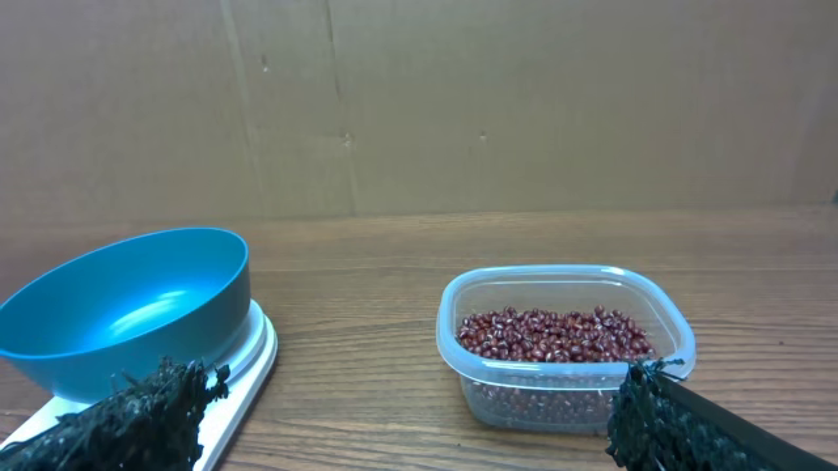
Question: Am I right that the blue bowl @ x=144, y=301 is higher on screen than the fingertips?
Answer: Yes.

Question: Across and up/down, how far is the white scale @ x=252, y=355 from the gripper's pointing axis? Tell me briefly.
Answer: You'd move 12.9 cm to the left and 15.4 cm down.

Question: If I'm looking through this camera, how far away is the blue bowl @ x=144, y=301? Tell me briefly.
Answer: 38.3 cm, roughly.

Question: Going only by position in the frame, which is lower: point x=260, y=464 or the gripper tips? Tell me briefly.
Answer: In the frame, point x=260, y=464 appears lower than the gripper tips.

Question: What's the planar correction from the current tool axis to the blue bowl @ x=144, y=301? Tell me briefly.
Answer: Go 24.7 cm to the left and 14.4 cm down.

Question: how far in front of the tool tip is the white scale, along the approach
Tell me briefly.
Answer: 19.0 cm in the pointing direction.

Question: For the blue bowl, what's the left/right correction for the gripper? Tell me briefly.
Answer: About 24.7 cm to the left, I think.

